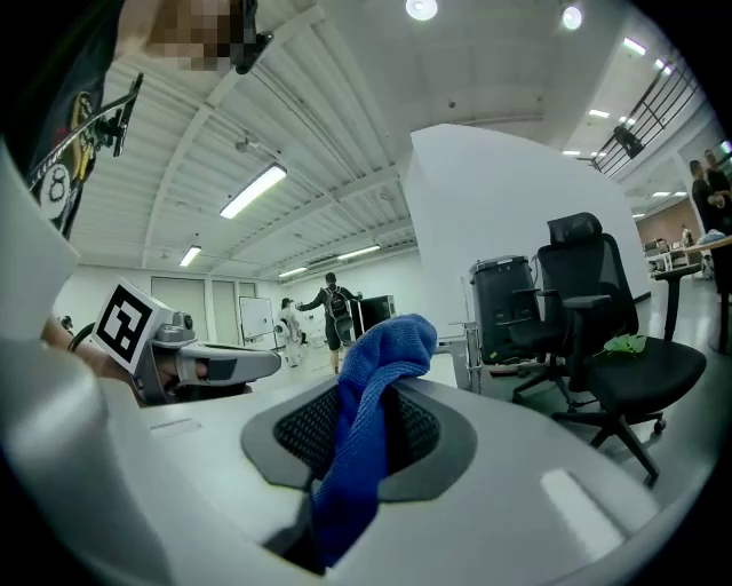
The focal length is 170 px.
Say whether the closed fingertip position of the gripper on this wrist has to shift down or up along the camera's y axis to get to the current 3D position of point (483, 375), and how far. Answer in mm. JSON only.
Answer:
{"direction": "down", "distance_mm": 230}

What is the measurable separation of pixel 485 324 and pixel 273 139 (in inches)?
109.75

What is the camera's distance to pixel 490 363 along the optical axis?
4.312 ft

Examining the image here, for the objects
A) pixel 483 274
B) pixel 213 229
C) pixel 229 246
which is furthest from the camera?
pixel 229 246

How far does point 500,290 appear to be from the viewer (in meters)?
1.294

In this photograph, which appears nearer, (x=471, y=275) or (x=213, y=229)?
(x=471, y=275)

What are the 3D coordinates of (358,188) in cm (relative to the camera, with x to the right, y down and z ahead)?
(-10.5, -142.3, 222.9)

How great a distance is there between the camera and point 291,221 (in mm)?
2672

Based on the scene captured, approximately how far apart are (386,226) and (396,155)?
2.114 meters

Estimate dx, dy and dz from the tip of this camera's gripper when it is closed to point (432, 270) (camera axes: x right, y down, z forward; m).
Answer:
(0.612, -0.220, 1.390)

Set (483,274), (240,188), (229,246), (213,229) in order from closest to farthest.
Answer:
(483,274) → (240,188) → (213,229) → (229,246)

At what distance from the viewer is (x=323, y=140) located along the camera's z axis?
1494 mm

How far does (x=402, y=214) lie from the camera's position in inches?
136.69

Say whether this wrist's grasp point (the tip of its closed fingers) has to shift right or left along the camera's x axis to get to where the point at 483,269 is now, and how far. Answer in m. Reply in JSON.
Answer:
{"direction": "right", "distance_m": 1.067}

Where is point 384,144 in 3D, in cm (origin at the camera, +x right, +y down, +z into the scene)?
(22.5, -172.9, 170.5)

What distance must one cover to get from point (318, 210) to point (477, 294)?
2444 millimetres

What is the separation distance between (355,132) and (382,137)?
0.335 meters

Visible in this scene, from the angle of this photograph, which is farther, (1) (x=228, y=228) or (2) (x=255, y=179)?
(1) (x=228, y=228)

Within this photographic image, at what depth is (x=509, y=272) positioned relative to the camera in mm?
1256

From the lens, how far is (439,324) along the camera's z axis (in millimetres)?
1440

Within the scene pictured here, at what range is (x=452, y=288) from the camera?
4.708ft

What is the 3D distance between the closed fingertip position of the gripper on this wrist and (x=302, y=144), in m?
2.270

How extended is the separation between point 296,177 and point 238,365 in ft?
8.340

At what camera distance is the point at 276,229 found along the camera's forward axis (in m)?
2.802

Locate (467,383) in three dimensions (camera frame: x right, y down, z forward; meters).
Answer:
(0.313, 0.294, 0.449)

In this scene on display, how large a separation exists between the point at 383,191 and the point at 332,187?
0.856m

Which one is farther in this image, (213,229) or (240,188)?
(213,229)
